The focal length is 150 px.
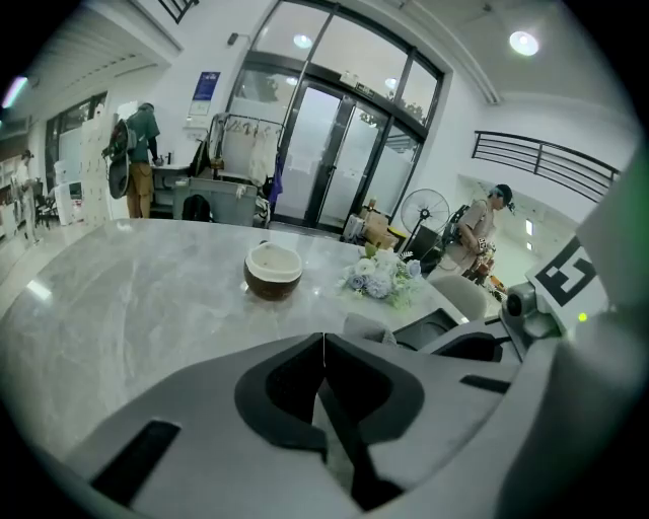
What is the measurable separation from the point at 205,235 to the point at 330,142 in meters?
2.61

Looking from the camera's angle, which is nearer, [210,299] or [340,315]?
[210,299]

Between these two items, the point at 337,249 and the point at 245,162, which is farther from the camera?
the point at 245,162

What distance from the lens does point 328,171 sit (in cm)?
239.5

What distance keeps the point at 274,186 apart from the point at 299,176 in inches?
21.97

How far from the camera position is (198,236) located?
33.9 centimetres

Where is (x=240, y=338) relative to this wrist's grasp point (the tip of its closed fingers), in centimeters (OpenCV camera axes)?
(-11.8, 5.1, 6.8)

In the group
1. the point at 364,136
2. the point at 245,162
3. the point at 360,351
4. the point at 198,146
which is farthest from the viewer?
the point at 364,136

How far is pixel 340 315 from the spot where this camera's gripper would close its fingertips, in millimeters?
171

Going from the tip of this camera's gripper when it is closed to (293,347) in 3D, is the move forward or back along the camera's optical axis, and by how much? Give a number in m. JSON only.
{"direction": "back", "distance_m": 0.025}

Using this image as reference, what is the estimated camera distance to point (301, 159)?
2.20 m

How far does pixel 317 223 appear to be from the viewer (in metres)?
2.84

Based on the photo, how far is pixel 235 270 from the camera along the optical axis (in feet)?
0.94

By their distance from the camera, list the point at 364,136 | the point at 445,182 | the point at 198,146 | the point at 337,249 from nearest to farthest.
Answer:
the point at 337,249 → the point at 198,146 → the point at 364,136 → the point at 445,182

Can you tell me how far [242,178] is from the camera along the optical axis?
1996mm

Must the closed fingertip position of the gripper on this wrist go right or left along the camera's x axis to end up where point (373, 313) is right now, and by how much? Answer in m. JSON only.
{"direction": "right", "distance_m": 0.097}

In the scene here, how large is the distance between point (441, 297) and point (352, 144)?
8.980 ft

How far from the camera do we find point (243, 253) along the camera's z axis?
0.34 meters

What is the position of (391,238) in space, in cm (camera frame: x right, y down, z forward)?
(113.3, -35.0, 240.5)

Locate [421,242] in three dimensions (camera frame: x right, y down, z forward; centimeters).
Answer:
(186.2, -32.5, 262.7)

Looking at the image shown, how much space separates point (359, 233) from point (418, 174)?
1781mm

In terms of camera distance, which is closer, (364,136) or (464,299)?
(464,299)

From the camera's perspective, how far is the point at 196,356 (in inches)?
5.25

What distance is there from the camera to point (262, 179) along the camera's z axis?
73.65 inches

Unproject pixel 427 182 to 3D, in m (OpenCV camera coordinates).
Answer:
(2.049, -1.519, 2.505)

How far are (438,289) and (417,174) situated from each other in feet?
9.50

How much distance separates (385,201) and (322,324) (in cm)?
323.1
